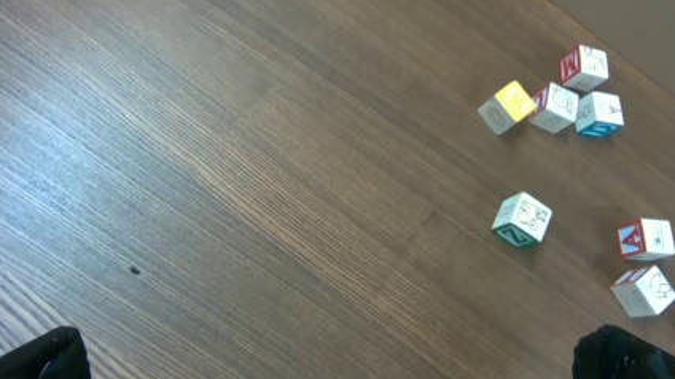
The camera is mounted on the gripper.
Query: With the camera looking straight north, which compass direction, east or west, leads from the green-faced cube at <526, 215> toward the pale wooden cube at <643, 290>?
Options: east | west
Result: east
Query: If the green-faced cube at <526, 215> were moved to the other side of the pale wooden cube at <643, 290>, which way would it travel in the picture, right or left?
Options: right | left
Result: right
